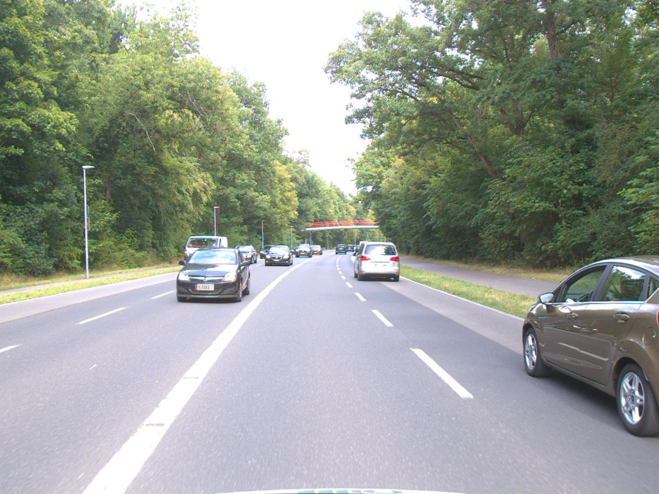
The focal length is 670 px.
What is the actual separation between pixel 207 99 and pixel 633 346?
117 feet

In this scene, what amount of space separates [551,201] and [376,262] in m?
8.38

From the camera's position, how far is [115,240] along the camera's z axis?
46627 millimetres

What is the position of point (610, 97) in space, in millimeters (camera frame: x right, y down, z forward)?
(14490, -7332, 34573)

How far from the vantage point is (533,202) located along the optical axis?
29858mm

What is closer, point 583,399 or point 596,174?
point 583,399

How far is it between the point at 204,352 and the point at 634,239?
2149cm

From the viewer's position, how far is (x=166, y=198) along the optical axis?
161 ft

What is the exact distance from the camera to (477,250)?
46359 millimetres

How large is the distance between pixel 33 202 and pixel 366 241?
1634 cm

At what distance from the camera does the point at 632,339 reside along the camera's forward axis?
18.8ft

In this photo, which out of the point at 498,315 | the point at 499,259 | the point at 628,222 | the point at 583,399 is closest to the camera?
the point at 583,399

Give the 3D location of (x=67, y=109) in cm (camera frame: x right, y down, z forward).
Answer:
(-1528, -768, 3847)

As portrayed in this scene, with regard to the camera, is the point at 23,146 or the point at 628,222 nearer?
the point at 628,222

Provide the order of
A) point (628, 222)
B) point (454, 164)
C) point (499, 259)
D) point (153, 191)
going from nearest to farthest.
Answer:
point (628, 222) → point (499, 259) → point (454, 164) → point (153, 191)

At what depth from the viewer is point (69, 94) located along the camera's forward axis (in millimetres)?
35824

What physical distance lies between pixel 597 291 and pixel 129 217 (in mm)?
48459

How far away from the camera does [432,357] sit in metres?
9.34

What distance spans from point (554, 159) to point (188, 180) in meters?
33.4

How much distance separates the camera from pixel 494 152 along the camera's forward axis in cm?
4277

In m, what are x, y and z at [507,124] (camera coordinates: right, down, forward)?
(10.60, -7.00, 39.83)

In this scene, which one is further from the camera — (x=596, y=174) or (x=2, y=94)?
(x=2, y=94)

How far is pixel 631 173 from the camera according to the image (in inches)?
1125
